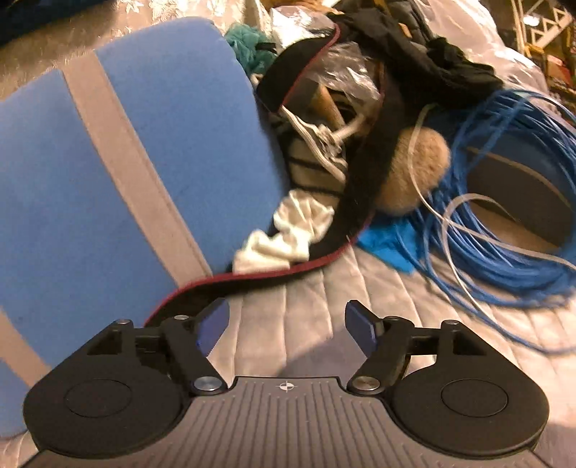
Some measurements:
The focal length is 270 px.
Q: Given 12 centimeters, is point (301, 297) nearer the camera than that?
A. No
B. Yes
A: A
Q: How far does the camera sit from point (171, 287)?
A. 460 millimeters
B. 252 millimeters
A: B
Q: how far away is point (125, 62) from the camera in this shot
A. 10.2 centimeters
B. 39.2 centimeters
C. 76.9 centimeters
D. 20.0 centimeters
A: D
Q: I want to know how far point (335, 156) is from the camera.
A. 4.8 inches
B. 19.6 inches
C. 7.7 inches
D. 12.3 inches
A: D
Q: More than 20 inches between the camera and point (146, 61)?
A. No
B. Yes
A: A
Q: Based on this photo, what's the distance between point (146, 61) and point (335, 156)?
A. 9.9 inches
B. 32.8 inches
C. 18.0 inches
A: A
